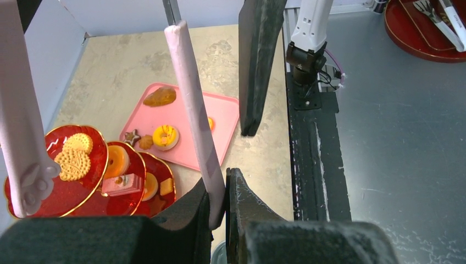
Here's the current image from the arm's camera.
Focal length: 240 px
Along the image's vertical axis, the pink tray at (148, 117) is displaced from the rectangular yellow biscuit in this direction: up.
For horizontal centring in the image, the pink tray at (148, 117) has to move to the right.
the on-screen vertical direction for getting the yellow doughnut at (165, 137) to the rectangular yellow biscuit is down
